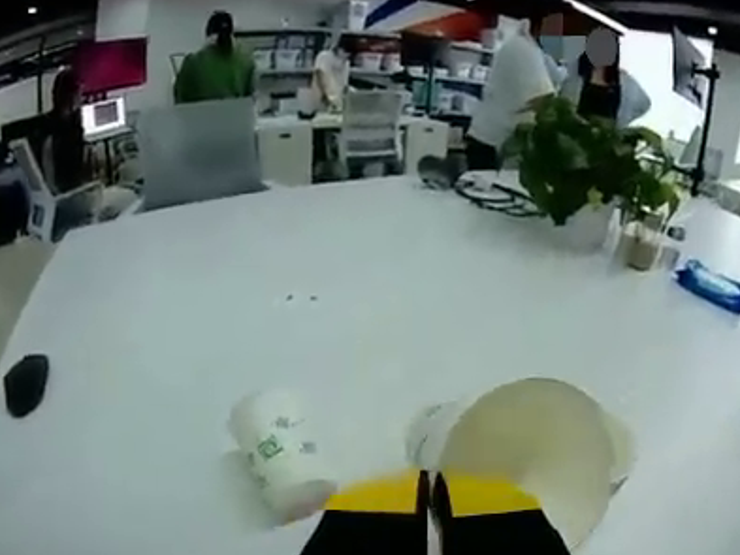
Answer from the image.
distance from camera to the surface at [490, 10] - 479.1 cm
distance from camera to the surface at [599, 243] - 75.9 cm
distance from camera to the surface at [392, 23] - 455.2 cm
